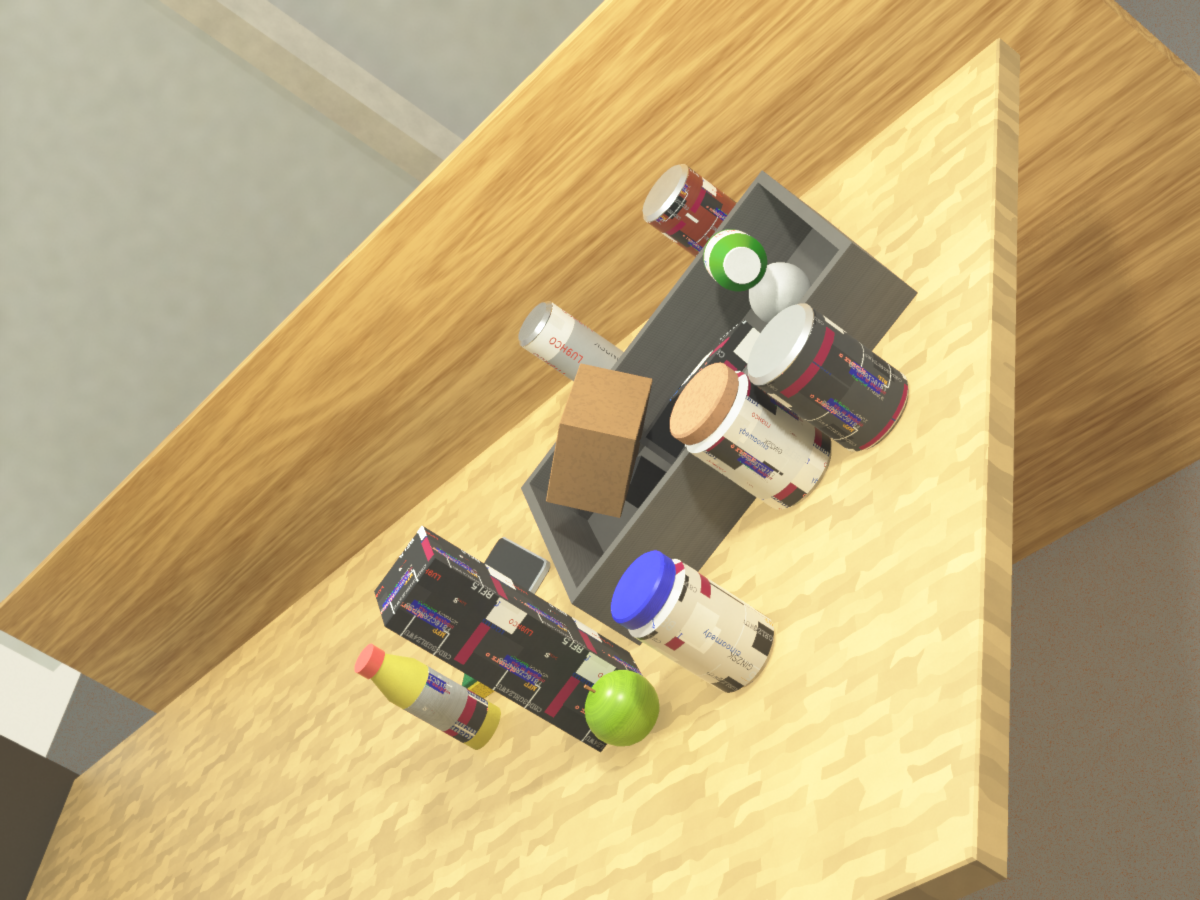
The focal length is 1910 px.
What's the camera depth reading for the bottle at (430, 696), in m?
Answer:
1.76 metres
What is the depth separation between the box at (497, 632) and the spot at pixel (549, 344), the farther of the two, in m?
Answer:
0.34 metres
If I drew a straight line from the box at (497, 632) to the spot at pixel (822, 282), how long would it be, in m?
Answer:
0.39 metres
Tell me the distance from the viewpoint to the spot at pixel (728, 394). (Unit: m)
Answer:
1.50 metres
